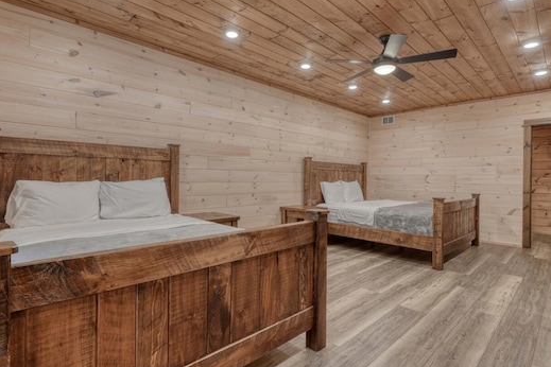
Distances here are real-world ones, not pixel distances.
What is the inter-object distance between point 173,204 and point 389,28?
283 cm

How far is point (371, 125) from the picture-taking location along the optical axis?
21.5ft

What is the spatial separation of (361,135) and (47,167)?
547 cm

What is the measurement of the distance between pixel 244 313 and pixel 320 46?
108 inches

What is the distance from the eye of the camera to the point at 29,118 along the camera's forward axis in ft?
8.27

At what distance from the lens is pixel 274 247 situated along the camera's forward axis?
1.63 m

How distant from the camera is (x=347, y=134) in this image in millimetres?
5939

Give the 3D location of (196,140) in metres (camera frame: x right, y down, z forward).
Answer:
(-0.98, -0.54, 3.63)

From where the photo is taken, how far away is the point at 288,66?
12.2 ft

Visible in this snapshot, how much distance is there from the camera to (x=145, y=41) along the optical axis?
3116 millimetres

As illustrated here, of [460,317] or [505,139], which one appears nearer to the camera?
[460,317]

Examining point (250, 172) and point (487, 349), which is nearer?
point (487, 349)

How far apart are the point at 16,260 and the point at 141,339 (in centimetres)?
70

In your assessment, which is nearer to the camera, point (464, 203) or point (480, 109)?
point (464, 203)

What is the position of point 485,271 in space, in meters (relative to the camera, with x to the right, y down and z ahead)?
(2.50, 1.04, 3.58)

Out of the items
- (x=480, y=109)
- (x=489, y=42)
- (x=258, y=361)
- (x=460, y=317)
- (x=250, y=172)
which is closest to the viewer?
(x=258, y=361)

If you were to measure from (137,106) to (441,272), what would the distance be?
12.9ft

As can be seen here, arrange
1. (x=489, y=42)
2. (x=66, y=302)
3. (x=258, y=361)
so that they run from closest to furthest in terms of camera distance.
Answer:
(x=66, y=302) < (x=258, y=361) < (x=489, y=42)

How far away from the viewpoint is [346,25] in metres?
2.71

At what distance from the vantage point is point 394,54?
9.33ft

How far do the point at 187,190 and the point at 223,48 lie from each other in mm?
1691

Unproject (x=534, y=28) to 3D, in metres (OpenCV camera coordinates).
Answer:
(2.39, -1.44, 2.74)

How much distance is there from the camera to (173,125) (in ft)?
11.2
